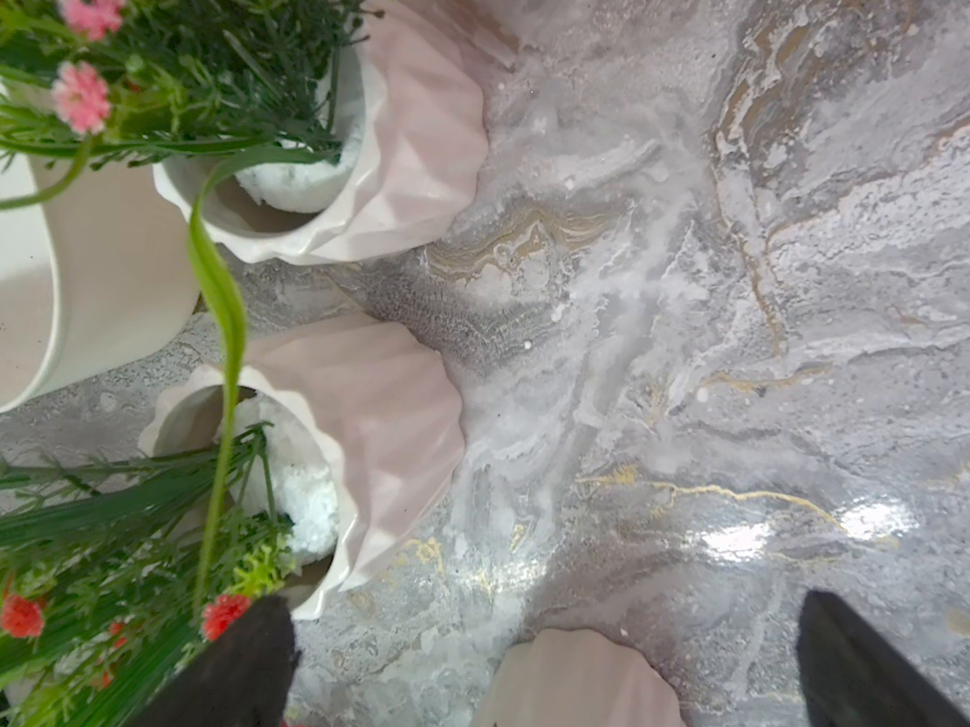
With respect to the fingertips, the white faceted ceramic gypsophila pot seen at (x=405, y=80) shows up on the left side of the frame.
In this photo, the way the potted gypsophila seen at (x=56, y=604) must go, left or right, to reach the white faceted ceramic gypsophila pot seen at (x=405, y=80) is right.
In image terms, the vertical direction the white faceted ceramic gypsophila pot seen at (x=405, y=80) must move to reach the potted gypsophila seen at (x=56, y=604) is down.
